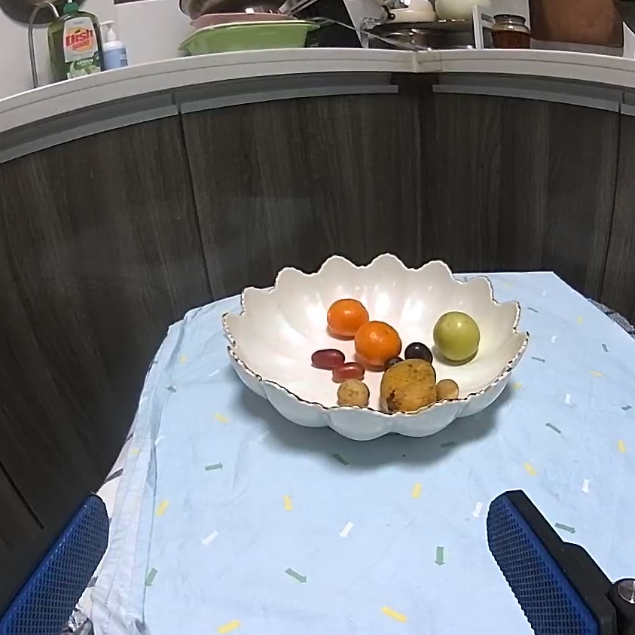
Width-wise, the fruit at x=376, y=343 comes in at 4.5 centimeters.
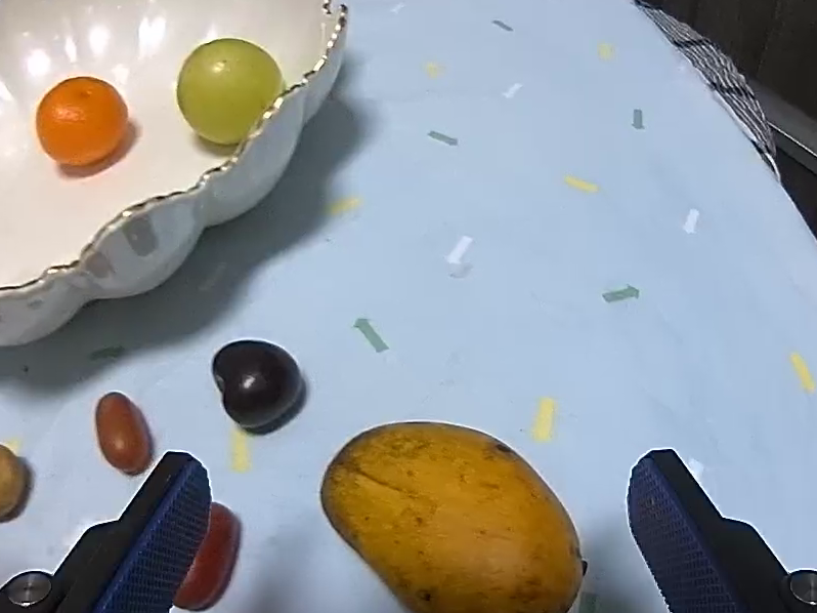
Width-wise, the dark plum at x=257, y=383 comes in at 2.6 centimeters.
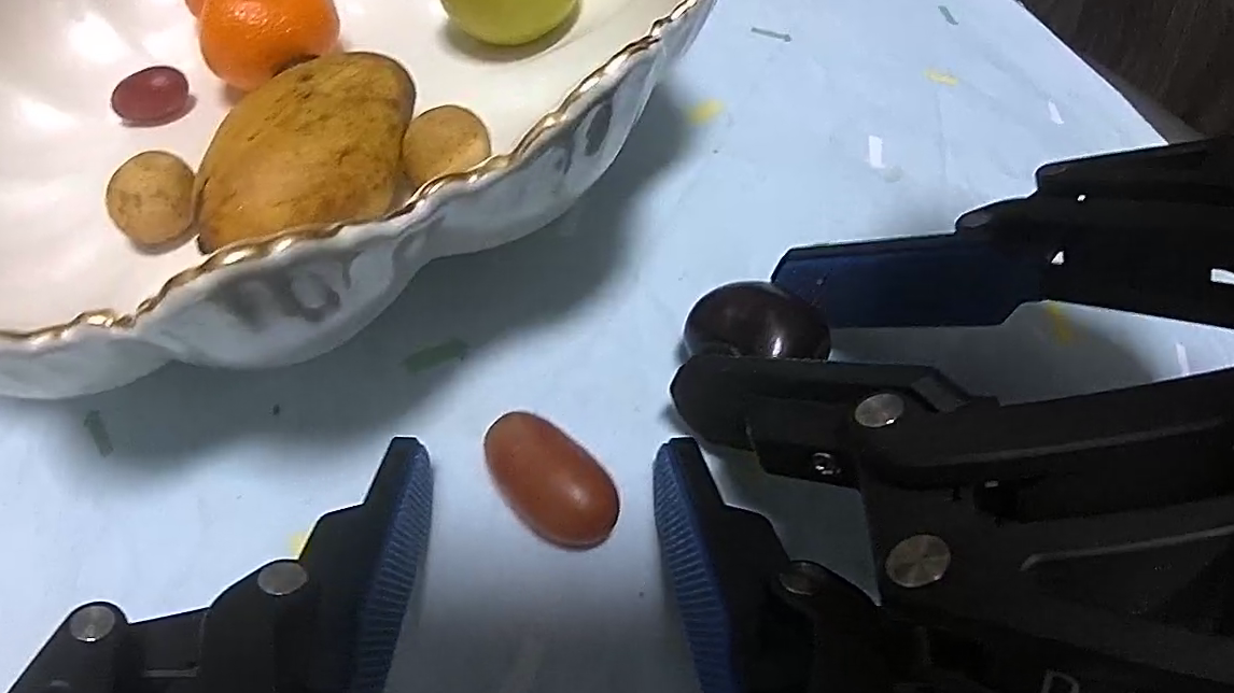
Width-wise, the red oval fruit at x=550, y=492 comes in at 1.8 centimeters.
